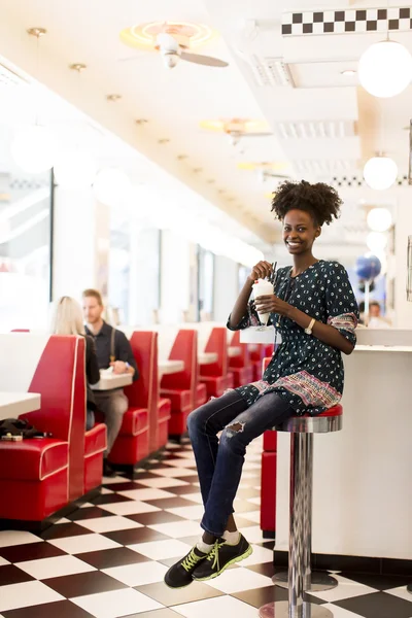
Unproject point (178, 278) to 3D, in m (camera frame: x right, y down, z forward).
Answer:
(-0.50, -0.55, 14.53)

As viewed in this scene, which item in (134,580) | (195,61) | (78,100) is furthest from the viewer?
(78,100)

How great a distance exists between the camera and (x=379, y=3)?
4227mm

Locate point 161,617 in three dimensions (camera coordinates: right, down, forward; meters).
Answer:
(-0.17, 1.19, 3.09)

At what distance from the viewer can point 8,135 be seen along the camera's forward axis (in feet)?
25.1

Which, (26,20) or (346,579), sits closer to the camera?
(346,579)

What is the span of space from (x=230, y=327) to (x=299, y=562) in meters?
0.93

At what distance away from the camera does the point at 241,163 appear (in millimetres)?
10852

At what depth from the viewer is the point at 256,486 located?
5762mm

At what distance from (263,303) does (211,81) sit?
4304 mm

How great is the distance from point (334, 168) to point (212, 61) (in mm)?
4269

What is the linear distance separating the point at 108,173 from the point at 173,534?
11.8 feet

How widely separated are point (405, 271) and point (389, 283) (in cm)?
361

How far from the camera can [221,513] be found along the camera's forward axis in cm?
277

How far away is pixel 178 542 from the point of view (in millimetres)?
4215

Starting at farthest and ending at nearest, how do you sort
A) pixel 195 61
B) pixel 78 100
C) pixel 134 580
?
pixel 78 100
pixel 195 61
pixel 134 580

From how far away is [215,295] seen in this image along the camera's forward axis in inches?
824

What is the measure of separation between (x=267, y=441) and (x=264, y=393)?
5.15 feet

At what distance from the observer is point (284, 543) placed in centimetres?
378

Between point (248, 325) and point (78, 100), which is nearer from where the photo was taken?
point (248, 325)

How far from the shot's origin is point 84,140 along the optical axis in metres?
7.59

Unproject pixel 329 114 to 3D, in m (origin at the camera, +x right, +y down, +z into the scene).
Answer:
(1.03, -1.62, 6.69)
